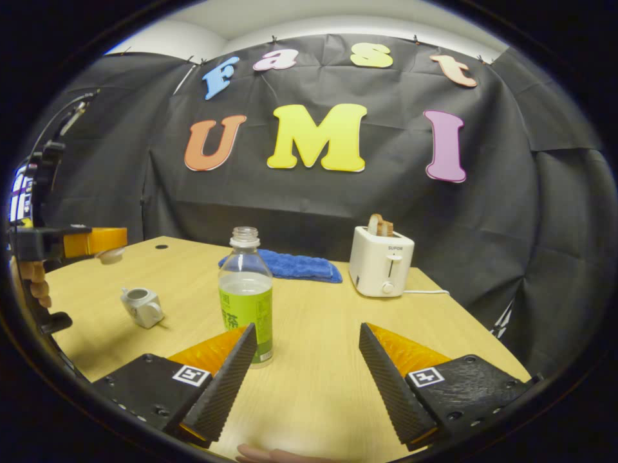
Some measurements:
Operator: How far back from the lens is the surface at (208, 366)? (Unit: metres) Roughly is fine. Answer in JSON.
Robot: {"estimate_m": 0.07}
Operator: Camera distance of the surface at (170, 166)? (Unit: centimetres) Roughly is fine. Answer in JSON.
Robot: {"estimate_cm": 87}
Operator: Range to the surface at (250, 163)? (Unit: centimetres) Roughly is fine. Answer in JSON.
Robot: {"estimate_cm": 77}
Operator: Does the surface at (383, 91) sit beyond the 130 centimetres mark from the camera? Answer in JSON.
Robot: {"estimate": false}
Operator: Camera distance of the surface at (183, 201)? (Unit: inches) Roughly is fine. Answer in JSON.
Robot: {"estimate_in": 34}
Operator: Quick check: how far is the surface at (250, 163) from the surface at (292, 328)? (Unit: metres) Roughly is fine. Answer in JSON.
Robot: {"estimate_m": 0.70}
